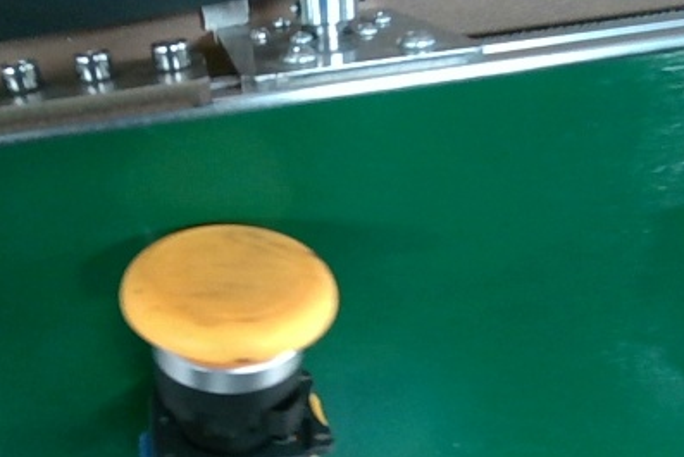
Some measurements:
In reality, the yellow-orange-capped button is 4 cm wide.
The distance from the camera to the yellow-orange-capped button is 12 cm.
